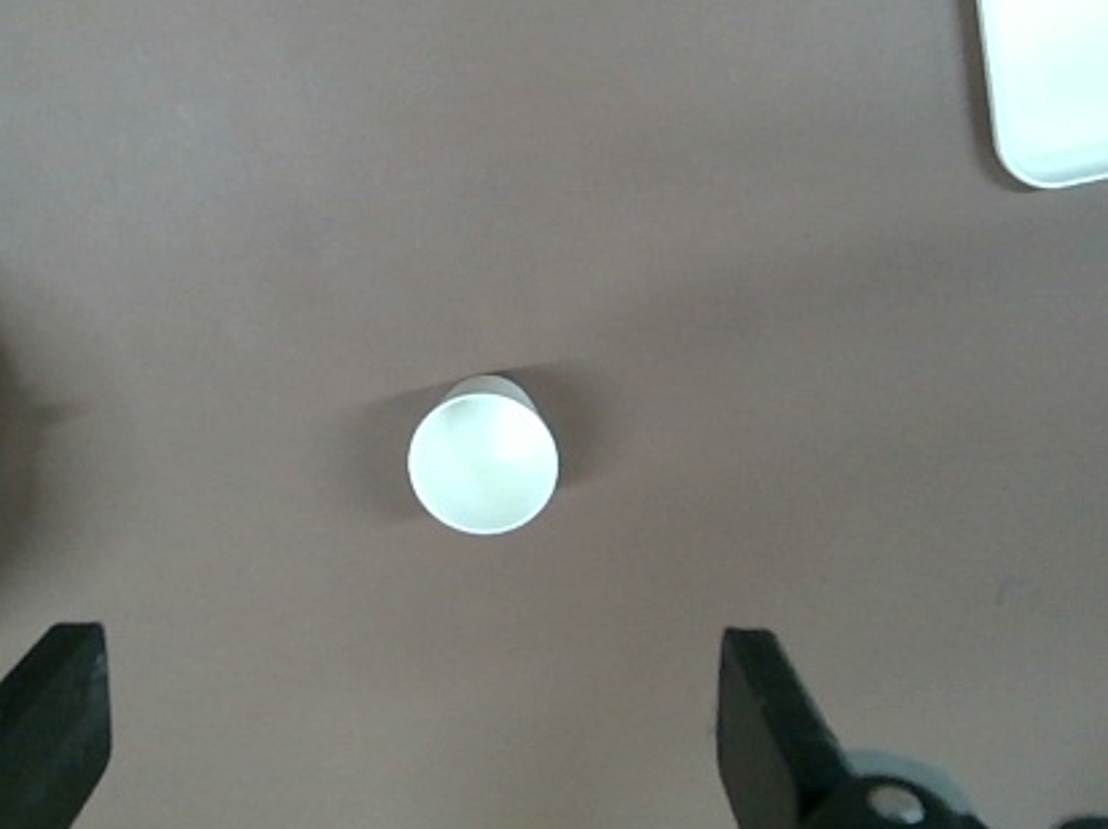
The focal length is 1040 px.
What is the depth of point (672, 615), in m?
0.642
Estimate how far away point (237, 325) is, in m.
0.614
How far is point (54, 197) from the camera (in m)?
0.602
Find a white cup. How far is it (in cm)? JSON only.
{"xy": [484, 454], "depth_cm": 55.8}
